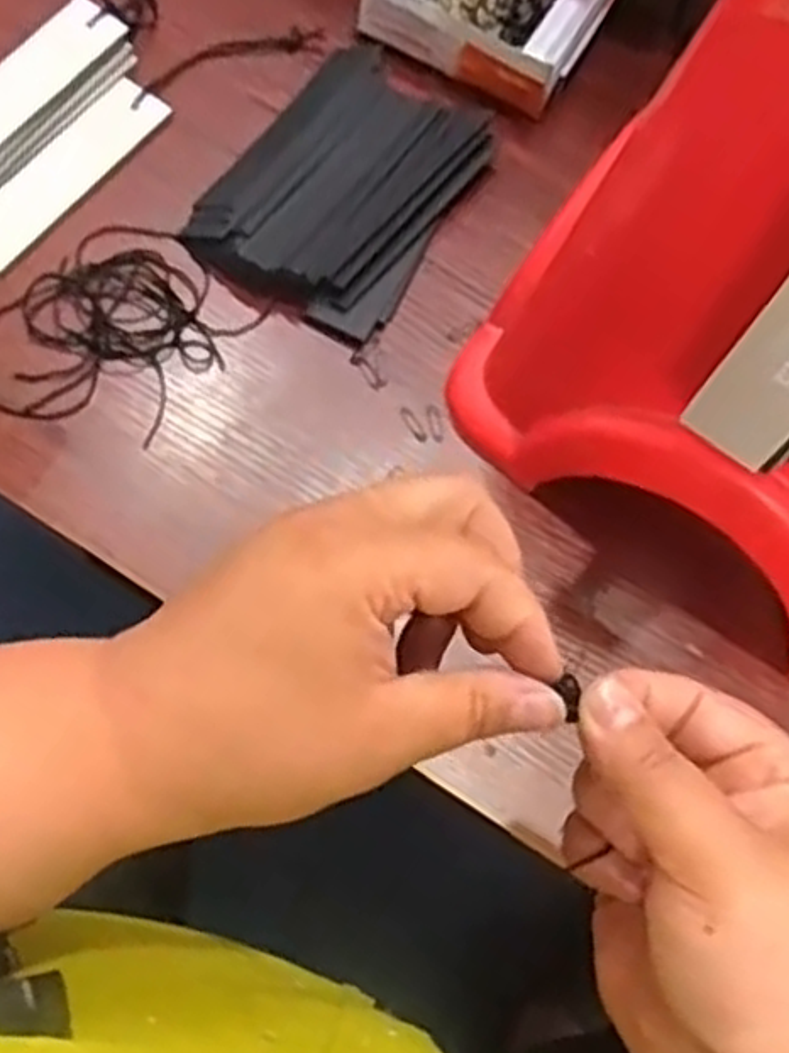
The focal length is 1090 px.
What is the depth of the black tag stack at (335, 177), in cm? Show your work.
Opposite edges: (379, 55), (231, 281)
Actual span: about 13.0 cm
Span in pixels = sqrt((379 - 231)^2 + (281 - 55)^2) = 270 px
Distance = focal length * actual span / span in pixels = 1090 * 13.0 / 270 = 52.5 cm
